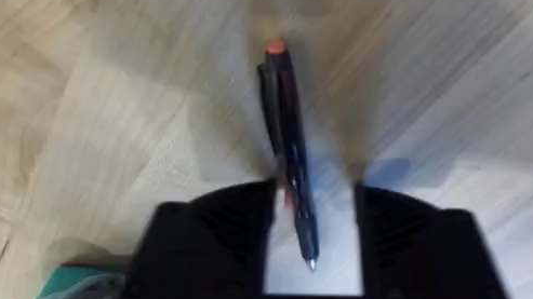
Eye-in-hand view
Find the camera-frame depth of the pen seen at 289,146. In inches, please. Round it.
Maybe 7 inches.
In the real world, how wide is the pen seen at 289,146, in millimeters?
I'd put it at 15 millimeters.
